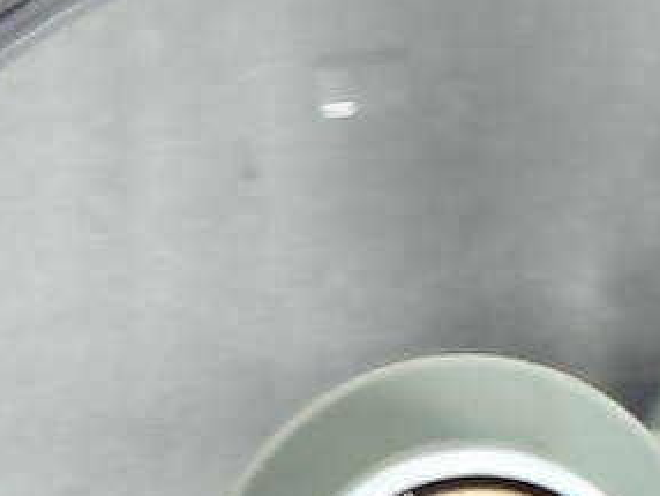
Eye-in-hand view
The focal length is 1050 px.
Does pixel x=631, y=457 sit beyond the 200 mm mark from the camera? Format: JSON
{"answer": false}
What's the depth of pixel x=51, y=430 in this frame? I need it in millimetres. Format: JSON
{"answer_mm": 389}
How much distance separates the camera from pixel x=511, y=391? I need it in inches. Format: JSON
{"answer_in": 5}
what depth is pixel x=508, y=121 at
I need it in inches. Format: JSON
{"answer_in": 15}
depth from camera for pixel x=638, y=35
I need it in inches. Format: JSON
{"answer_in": 15}
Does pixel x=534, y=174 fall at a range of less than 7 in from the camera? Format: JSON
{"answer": false}
